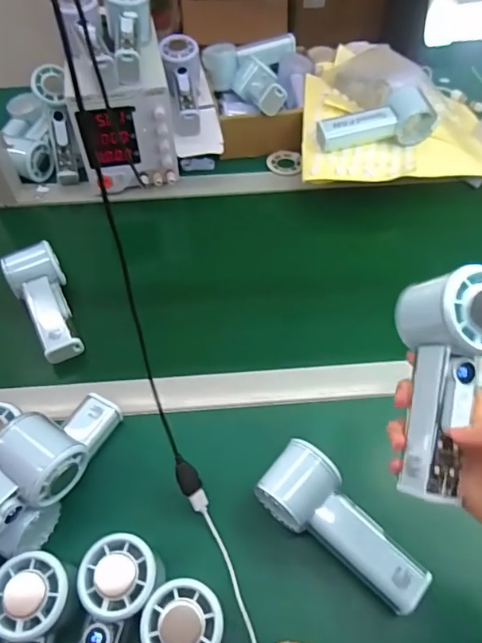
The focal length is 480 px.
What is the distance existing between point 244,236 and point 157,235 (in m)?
0.154

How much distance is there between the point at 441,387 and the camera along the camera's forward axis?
312 millimetres

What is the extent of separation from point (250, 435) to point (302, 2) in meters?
2.523

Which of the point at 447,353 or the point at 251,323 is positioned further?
the point at 251,323

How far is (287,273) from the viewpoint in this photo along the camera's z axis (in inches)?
35.20

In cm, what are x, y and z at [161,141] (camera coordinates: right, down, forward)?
(-10.7, -24.0, 64.1)

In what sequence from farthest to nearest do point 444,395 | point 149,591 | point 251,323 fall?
1. point 251,323
2. point 149,591
3. point 444,395

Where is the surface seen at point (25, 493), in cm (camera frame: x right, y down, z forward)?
(-16.4, 13.1, 36.3)

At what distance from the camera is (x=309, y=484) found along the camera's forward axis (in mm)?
399

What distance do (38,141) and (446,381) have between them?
25.89 inches

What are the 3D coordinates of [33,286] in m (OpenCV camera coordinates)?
(-0.242, -0.041, 0.556)

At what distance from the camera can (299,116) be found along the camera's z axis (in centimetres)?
70.8

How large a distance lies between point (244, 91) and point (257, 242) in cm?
24.6

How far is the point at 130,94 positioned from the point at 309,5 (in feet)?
7.349

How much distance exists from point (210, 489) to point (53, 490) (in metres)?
0.139

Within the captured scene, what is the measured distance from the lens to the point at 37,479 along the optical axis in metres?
0.357

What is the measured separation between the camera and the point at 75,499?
445 mm

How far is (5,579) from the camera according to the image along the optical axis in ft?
1.157

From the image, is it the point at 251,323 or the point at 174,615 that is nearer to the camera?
the point at 174,615

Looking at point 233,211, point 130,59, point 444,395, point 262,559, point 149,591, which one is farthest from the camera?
point 233,211

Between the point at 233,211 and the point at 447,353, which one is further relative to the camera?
the point at 233,211

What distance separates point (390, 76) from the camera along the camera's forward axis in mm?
718

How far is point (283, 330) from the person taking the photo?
93.3 cm
